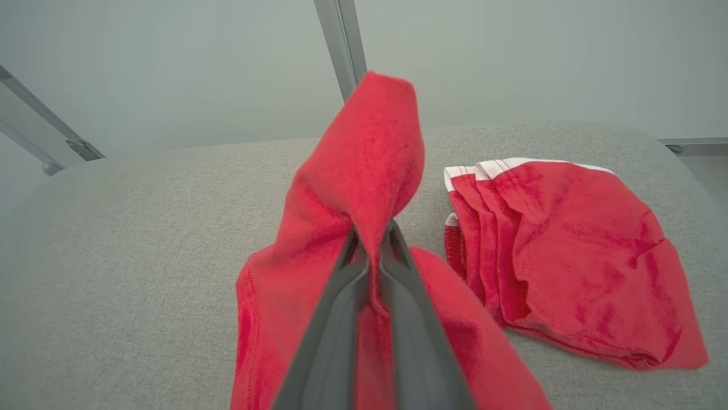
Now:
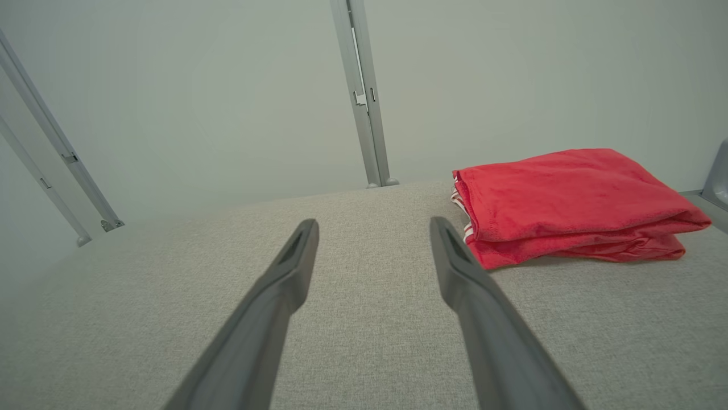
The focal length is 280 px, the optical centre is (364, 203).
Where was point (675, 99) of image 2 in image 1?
out of view
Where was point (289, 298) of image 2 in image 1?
on the gripper
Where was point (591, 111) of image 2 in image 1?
[660, 18]
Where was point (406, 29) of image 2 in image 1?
out of view
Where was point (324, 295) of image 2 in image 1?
[215, 351]
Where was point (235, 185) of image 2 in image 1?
[186, 101]
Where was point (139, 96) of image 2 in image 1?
out of view
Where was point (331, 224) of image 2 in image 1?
[252, 217]
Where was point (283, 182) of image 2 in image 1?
[241, 99]
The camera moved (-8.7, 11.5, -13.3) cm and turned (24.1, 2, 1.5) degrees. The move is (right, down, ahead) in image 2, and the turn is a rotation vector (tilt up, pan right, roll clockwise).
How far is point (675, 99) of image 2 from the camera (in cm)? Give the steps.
In image 1: out of view, so can't triangulate
Depth by eye ≈ 65.8 cm
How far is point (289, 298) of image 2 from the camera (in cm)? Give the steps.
In image 1: it moves with the camera, so can't triangulate
Depth by eye ≈ 8.1 cm
